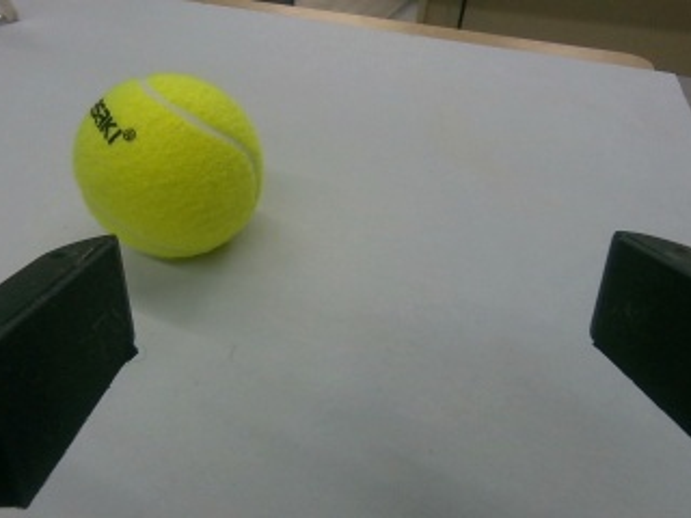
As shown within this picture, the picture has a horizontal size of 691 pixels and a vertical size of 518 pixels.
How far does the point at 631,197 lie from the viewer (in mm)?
225

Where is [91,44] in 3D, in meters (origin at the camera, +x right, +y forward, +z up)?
(-0.197, 0.354, 0.167)

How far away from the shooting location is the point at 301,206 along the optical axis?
0.213 metres

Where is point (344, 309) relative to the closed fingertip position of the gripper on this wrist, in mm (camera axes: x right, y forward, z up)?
(-5, 56, -12)

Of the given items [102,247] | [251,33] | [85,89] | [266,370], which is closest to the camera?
[102,247]

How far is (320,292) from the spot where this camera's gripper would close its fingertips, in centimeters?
6.4

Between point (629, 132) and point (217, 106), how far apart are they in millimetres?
237

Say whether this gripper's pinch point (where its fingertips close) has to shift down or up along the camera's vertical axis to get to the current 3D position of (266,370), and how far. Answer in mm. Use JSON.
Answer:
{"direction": "down", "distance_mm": 29}

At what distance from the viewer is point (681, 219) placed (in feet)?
0.702

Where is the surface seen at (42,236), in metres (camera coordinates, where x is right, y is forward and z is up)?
(-0.128, 0.191, 0.010)

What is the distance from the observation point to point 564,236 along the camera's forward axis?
203mm

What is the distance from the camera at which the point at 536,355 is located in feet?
0.516

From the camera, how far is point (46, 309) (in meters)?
0.065

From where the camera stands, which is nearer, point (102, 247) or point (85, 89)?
point (102, 247)

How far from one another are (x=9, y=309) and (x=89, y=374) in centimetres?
1.7

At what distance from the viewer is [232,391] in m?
0.143

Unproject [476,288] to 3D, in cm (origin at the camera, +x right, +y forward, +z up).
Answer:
(4.9, 17.9, -1.1)

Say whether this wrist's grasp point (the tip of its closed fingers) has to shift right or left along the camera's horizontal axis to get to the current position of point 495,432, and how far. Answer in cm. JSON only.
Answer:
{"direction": "right", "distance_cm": 3.9}

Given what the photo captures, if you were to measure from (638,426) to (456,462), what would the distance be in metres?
0.056

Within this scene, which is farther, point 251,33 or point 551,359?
point 251,33

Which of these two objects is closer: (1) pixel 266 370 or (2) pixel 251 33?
(1) pixel 266 370

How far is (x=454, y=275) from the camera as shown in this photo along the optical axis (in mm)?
183

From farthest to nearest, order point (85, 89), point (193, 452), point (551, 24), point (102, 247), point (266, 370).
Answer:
point (551, 24)
point (85, 89)
point (266, 370)
point (193, 452)
point (102, 247)

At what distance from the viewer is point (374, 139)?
0.259 m

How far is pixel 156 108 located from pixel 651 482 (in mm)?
178

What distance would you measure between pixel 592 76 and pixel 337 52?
0.594ft

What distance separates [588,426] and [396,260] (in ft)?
0.282
